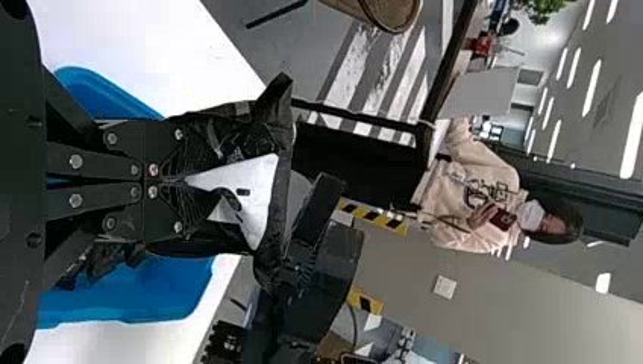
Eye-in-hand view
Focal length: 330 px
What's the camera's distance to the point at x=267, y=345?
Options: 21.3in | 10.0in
10.0in
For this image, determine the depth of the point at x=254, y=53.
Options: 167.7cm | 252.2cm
167.7cm
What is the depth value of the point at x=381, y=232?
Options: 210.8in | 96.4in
96.4in
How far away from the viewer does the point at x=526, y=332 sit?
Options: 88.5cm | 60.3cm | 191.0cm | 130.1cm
191.0cm
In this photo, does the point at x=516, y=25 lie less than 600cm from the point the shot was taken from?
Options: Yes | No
No
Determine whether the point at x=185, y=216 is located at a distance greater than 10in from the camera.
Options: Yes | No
No
